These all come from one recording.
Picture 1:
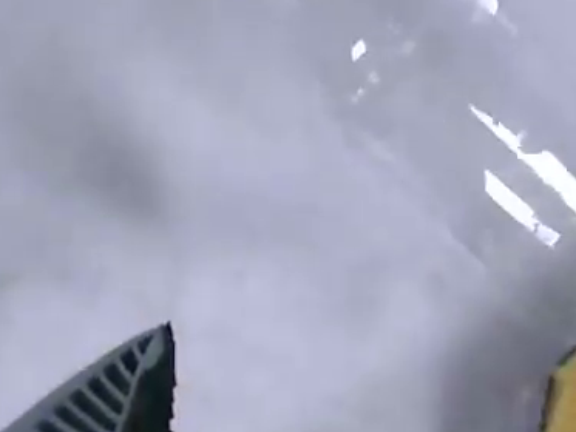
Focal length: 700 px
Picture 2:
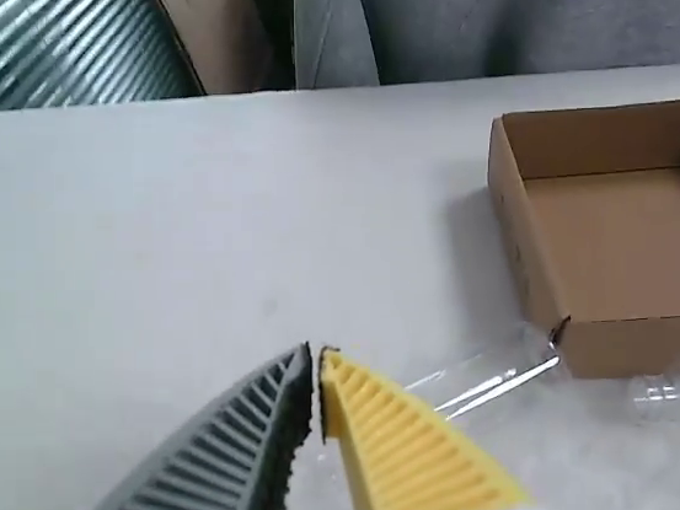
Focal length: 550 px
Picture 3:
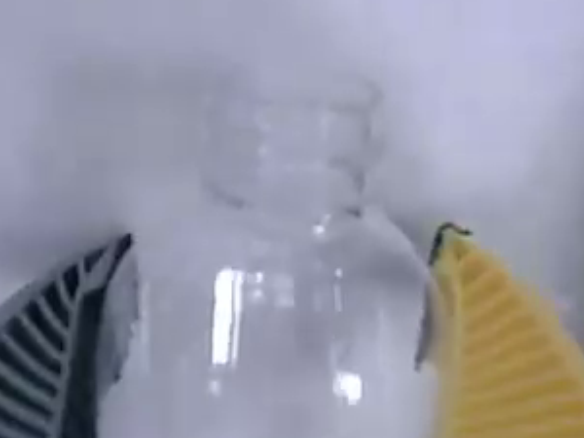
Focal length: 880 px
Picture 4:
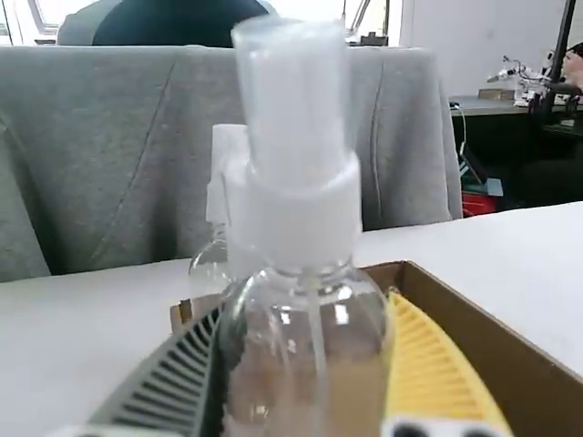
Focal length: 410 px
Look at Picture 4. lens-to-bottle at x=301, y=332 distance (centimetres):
9.4
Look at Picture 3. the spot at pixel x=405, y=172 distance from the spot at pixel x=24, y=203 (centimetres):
5.6
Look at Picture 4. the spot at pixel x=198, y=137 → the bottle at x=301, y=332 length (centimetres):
33.7
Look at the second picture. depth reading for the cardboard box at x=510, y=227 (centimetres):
32.4
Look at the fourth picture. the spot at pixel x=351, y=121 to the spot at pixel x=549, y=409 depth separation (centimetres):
25.7
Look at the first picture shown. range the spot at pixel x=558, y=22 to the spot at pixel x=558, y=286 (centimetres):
5.9
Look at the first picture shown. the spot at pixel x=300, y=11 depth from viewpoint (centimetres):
13.1
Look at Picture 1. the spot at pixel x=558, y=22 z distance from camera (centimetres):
14.3
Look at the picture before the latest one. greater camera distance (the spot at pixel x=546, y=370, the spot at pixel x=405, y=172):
spot at pixel x=405, y=172
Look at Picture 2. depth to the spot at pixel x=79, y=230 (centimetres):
41.0
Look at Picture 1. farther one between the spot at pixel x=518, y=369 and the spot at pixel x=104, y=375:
spot at pixel x=518, y=369
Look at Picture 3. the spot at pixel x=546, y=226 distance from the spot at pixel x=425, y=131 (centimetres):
2.5
